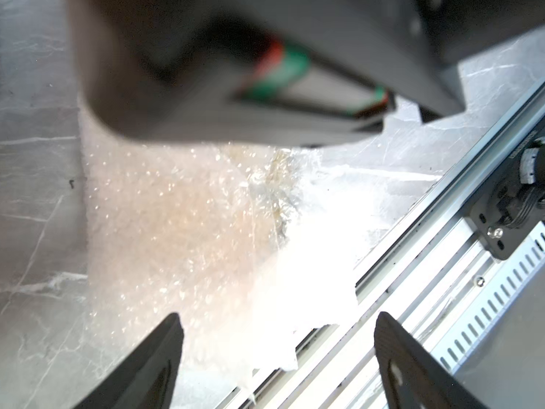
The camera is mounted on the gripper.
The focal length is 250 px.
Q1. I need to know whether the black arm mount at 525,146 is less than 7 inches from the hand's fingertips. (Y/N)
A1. N

